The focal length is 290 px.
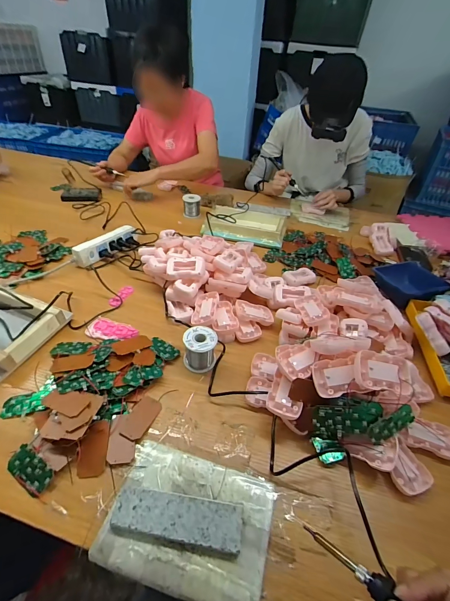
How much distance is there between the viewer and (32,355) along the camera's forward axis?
551mm

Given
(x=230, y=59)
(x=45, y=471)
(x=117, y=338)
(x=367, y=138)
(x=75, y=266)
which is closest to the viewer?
(x=45, y=471)

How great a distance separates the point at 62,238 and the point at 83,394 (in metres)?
0.576

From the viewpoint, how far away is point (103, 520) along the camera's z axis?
0.372 metres

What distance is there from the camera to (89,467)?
418 mm

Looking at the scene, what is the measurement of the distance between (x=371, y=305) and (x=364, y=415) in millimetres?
259

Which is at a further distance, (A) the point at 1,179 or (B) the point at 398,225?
(A) the point at 1,179

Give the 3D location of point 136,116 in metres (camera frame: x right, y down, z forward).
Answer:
(-0.384, -0.799, 1.277)

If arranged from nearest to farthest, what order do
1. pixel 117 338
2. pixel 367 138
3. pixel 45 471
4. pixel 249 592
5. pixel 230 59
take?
1. pixel 249 592
2. pixel 45 471
3. pixel 117 338
4. pixel 367 138
5. pixel 230 59

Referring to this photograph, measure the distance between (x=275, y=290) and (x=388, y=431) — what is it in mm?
362

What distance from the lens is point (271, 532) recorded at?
379 mm

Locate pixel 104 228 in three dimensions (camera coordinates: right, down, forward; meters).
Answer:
(-0.381, -0.230, 0.934)

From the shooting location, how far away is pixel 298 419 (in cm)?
46.5

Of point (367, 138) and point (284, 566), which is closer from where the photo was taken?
point (284, 566)

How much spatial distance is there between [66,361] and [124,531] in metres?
0.293

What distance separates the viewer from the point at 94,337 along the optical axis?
59.6 centimetres

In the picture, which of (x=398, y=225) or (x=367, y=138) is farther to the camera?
(x=367, y=138)

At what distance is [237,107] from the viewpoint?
214.8 centimetres

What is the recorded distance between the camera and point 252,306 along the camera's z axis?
26.62 inches

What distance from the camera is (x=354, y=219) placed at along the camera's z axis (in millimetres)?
1040

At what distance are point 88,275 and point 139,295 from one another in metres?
0.142

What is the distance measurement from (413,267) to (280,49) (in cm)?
223.5

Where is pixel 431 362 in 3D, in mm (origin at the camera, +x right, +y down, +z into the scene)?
(405, 122, 576)
